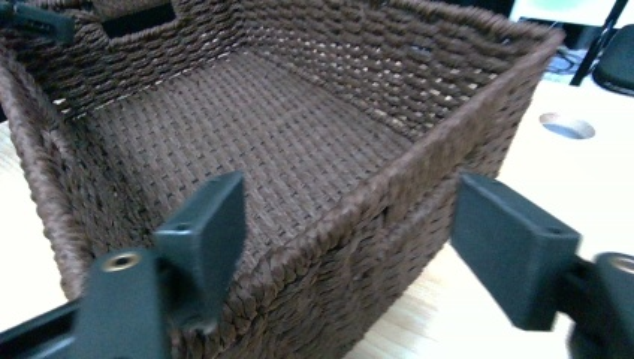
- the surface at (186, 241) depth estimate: 7 cm
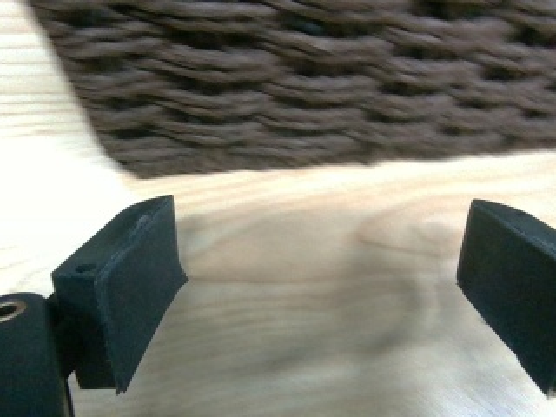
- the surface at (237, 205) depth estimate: 12 cm
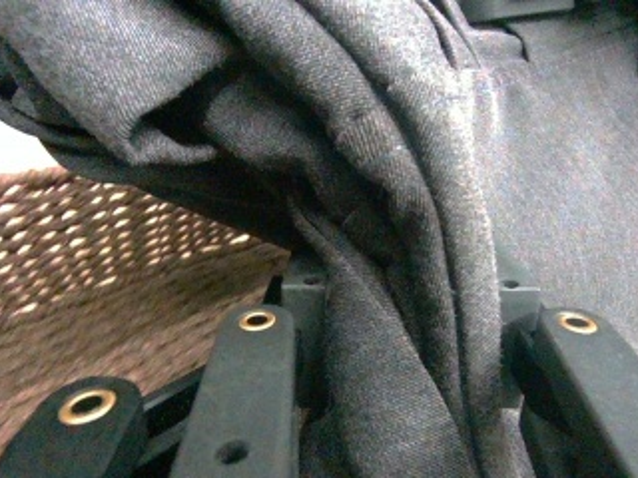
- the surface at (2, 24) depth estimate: 7 cm
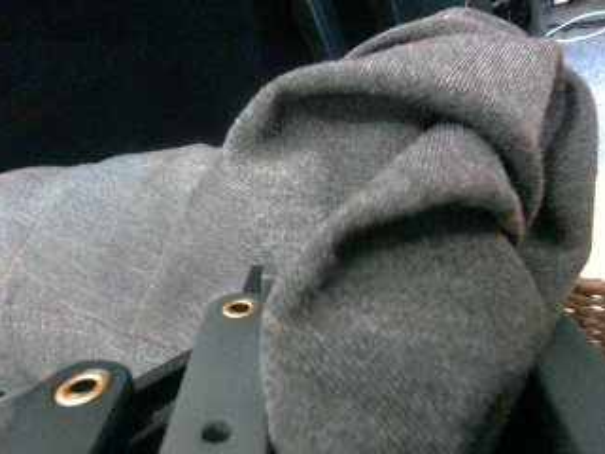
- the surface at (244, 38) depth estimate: 118 cm
